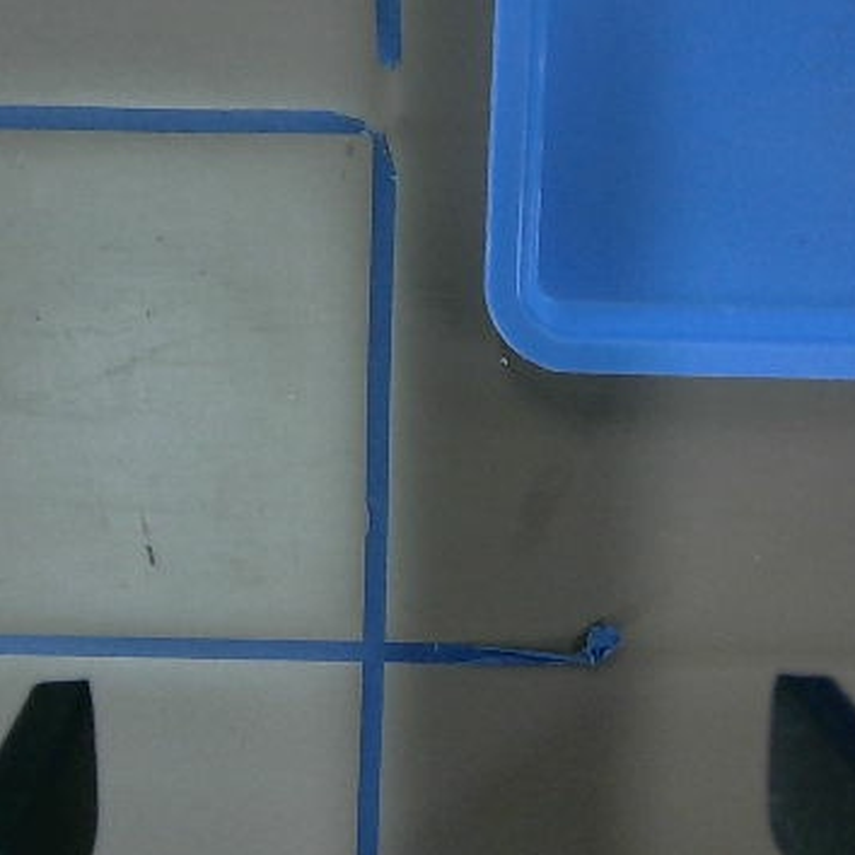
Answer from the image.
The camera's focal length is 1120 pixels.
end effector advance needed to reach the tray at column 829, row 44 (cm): 32.5
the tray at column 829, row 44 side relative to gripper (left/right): right
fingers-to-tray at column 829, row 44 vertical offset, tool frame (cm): 12.4 up
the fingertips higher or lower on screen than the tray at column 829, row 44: lower
